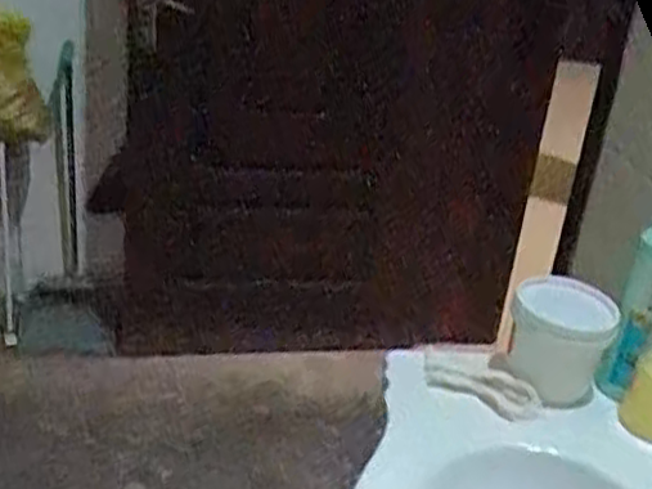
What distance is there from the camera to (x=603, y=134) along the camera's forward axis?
53.76 inches

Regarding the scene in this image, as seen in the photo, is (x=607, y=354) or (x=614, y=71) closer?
(x=607, y=354)

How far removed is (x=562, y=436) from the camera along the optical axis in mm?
1029

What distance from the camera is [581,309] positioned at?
1.063m

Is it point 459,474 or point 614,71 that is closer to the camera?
point 459,474

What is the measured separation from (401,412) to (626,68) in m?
0.631

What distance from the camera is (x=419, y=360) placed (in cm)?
112.1

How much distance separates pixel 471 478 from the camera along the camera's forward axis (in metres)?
0.951

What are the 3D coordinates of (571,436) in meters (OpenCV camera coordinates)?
(0.290, 0.227, 1.029)

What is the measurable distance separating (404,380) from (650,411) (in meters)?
0.291

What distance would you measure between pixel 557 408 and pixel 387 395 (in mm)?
214

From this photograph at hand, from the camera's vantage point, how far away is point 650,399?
1.028m

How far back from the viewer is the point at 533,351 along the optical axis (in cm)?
105.9

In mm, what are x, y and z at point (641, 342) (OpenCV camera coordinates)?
(385, 120, 1065)

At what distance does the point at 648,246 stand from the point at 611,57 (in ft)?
1.440

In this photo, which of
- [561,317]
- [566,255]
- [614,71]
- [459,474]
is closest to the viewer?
[459,474]

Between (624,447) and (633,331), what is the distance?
0.141m

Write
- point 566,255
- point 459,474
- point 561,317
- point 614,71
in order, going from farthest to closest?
point 566,255
point 614,71
point 561,317
point 459,474

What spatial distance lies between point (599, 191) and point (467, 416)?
50.4cm

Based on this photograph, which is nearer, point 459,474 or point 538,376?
point 459,474

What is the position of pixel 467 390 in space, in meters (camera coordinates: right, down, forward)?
(0.173, 0.178, 1.067)

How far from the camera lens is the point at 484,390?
3.476ft
